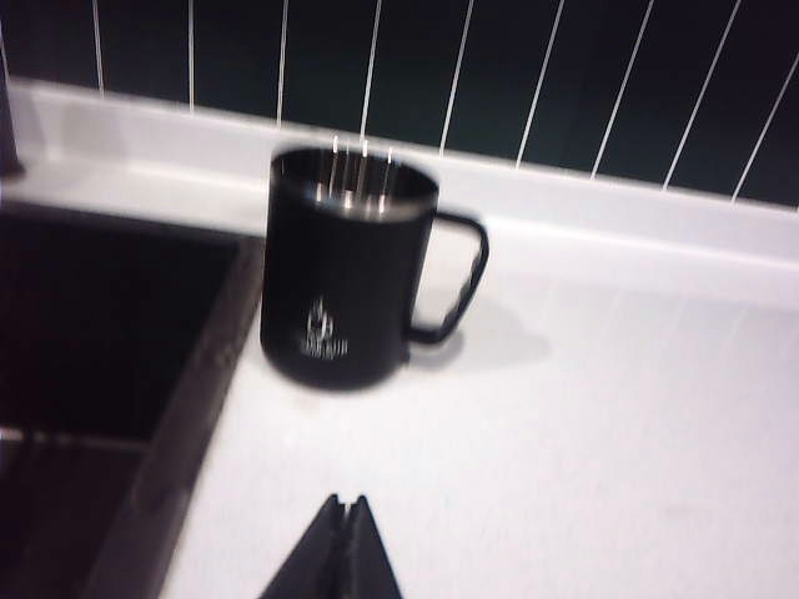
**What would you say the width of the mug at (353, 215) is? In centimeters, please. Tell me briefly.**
roughly 11.1 cm

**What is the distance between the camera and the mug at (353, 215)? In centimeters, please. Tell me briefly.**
Close to 24.8 cm.

